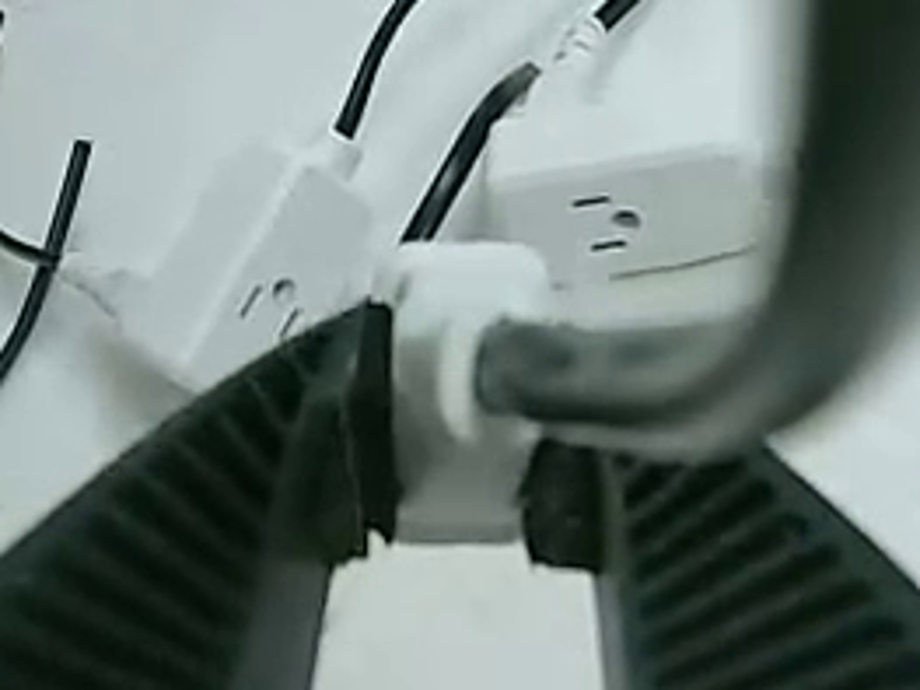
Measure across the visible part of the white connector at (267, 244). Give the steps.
Real size ≈ 5.0 cm
Endpoints: (126, 337), (354, 188)
Size in pixels = √((354 − 126)² + (337 − 188)²) = 272 px
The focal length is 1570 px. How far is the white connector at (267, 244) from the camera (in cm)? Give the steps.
Distance = focal length × real size ÷ size in pixels = 1570 × 5.0 ÷ 272 = 28.9 cm
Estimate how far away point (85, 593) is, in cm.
9.5
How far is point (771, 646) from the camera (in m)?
0.09
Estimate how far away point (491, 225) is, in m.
0.32
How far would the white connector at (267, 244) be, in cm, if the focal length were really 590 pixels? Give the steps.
Distance = focal length × real size ÷ size in pixels = 590 × 5.0 ÷ 272 = 10.8 cm
